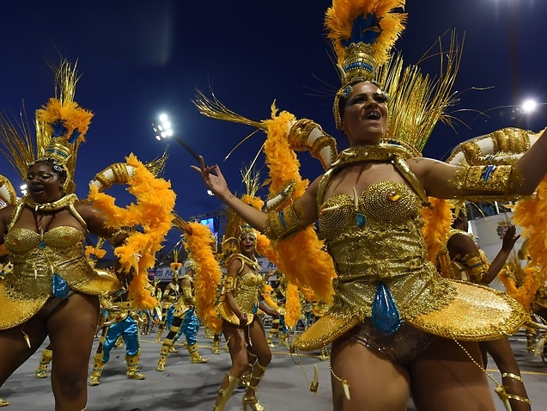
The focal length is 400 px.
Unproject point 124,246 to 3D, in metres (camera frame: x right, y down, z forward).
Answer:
(-1.12, 0.31, 3.01)

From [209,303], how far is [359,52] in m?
3.88

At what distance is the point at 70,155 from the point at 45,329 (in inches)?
54.7

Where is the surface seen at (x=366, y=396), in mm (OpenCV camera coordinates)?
(303, 622, 1280)

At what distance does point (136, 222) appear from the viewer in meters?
3.23

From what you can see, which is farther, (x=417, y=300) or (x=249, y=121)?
(x=249, y=121)

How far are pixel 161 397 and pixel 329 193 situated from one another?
13.2ft

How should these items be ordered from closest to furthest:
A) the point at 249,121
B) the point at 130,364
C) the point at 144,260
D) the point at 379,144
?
the point at 379,144 → the point at 249,121 → the point at 144,260 → the point at 130,364

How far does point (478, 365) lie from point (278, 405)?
3.49 metres

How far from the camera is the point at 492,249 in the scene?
1240cm

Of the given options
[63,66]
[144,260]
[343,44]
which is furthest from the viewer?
[63,66]

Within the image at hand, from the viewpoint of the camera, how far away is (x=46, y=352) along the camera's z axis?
603 cm

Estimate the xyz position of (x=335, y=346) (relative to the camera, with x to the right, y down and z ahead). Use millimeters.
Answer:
(236, 534, 1499)

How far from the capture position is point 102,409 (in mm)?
4200

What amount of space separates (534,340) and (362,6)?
29.4 ft

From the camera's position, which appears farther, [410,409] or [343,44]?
[410,409]

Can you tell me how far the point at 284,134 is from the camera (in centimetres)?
260

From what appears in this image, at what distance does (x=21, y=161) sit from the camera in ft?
13.3

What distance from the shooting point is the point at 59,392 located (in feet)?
8.19

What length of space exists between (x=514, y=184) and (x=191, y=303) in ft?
24.7

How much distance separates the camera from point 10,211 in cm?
298

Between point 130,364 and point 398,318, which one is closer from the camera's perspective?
point 398,318

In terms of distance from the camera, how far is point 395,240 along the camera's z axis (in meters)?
1.52
